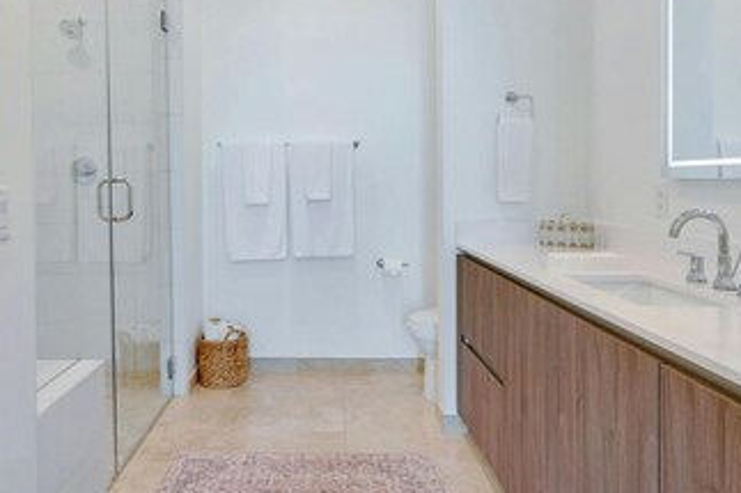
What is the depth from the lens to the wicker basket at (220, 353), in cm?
305.1
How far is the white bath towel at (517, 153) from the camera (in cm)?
248.2
